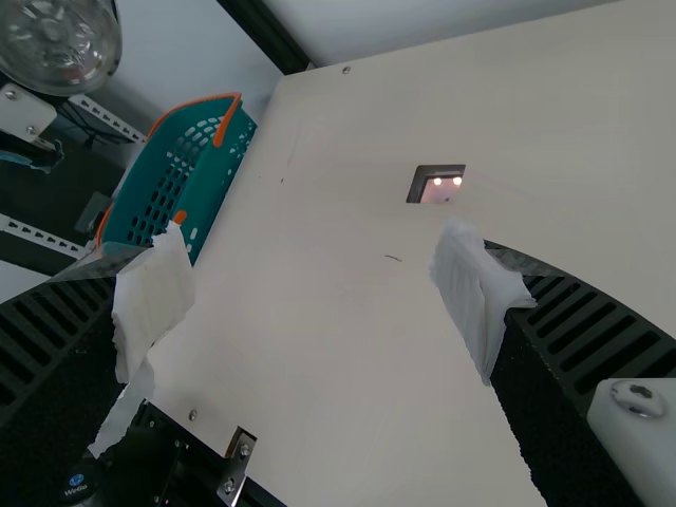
Looking at this photo, what's the depth of the spot at 357,169?
A: 0.347 m
B: 0.556 m
B
what is distance of the spot at 358,225 to the camera
A: 0.516 m
B: 0.729 m
A
Is the spot at 656,222 nearer to the camera than the spot at 139,475, or the other way round?
A: the spot at 656,222
B: the spot at 139,475
A
Determine the distance from the spot at 656,222 to the spot at 613,166.
A: 0.066 m
B: 0.040 m
A
For the log: distance between the spot at 358,225 and the spot at 136,123?
A: 0.293 m
B: 1.194 m
C: 2.409 m
D: 0.592 m
B
Camera-to-spot at 136,123 range?
A: 4.976 m
B: 1.389 m
C: 9.415 m
D: 2.629 m
B
Compute the depth of the spot at 155,231 in camera coordinates.
A: 0.879 m
B: 0.449 m
A
